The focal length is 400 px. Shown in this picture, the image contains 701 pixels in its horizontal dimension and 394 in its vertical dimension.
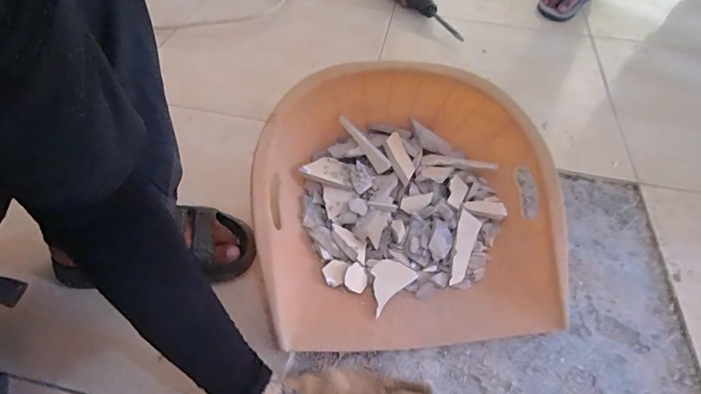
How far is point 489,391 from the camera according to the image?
476 mm

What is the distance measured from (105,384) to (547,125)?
2.724 feet

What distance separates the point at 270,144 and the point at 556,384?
0.482 metres

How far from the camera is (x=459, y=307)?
1.744 feet

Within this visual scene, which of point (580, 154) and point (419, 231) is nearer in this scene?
point (419, 231)

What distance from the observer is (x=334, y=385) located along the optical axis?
1.340 ft

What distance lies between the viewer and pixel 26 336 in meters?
0.492

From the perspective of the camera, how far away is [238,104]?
78.4 cm

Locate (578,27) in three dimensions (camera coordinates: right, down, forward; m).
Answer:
(0.581, -0.433, 1.005)

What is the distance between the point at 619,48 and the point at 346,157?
2.740ft

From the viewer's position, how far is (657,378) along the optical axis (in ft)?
1.615

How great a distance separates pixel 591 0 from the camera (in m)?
1.139

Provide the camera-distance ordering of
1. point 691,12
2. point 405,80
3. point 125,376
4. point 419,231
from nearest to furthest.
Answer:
point 125,376 < point 419,231 < point 405,80 < point 691,12

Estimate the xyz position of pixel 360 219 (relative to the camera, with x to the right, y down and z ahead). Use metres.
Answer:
(0.014, 0.033, 0.573)

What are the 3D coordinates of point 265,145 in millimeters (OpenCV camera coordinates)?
(-119, -72, 554)

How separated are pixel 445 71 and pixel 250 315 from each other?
1.521 ft

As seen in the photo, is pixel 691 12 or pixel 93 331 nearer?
pixel 93 331

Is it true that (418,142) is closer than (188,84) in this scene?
Yes

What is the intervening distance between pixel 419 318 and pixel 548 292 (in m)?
0.175

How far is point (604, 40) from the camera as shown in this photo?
1024mm

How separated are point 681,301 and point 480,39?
678 mm

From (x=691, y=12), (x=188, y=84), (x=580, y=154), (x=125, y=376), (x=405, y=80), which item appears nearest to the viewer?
(x=125, y=376)

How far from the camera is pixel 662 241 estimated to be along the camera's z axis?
0.608 m
